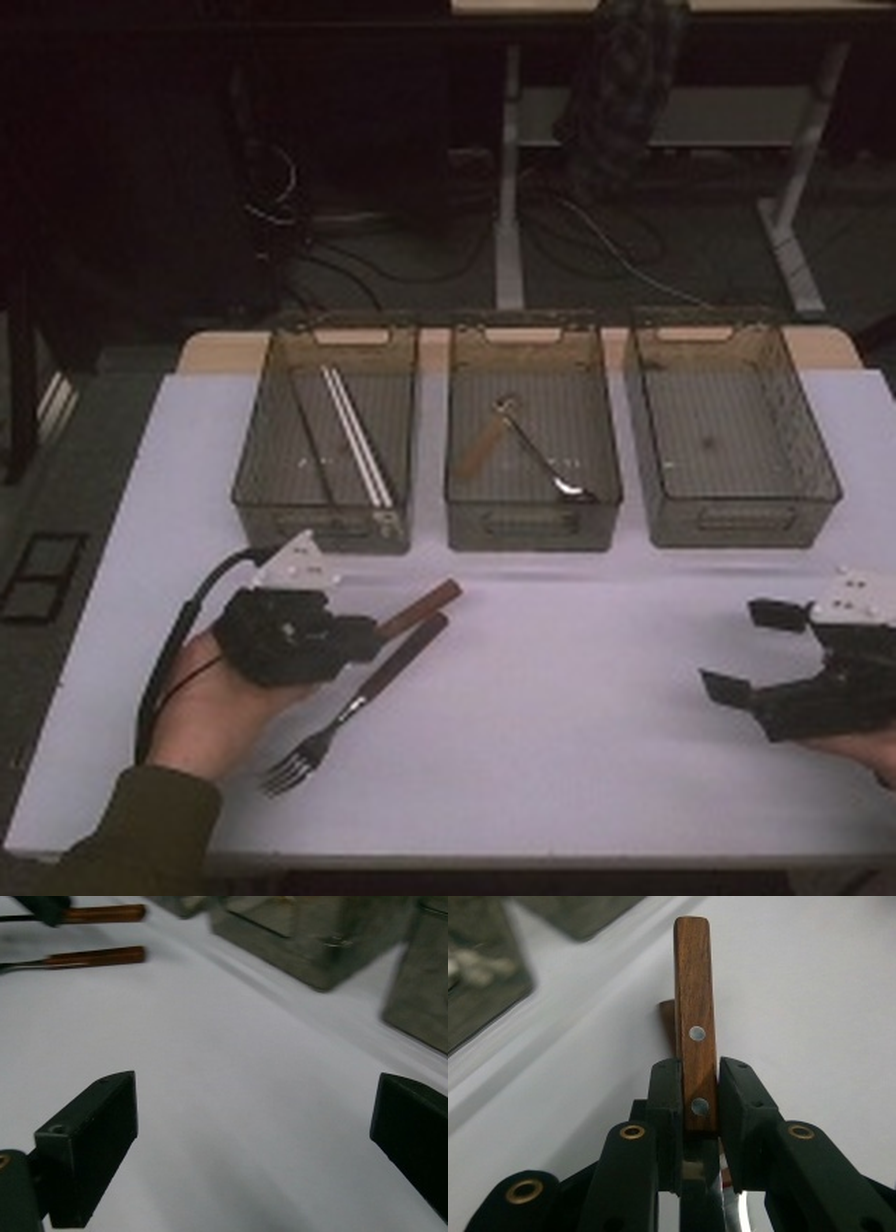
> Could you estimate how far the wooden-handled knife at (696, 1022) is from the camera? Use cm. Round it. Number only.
10
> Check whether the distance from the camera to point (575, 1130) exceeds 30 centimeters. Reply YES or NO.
NO
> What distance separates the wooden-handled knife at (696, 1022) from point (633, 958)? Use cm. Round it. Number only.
11
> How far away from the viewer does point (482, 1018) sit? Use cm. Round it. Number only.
15
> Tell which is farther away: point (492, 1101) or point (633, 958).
point (633, 958)
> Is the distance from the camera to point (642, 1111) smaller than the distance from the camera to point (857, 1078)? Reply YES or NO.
YES
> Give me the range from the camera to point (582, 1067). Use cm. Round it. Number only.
15
